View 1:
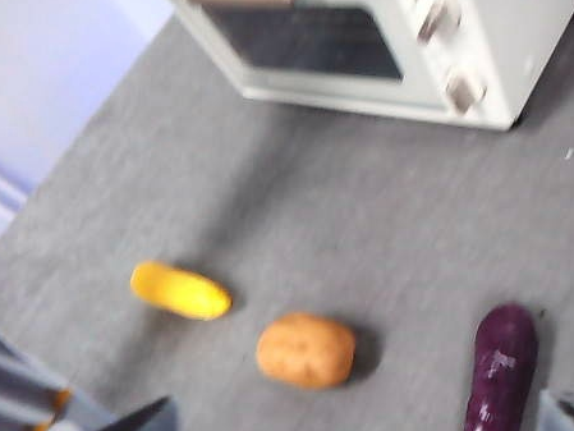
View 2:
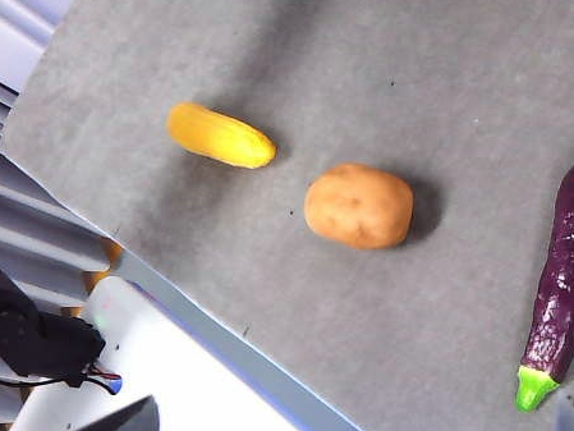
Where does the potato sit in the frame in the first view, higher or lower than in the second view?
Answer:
lower
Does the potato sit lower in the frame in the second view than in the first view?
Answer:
no
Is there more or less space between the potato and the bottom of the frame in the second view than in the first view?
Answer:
more
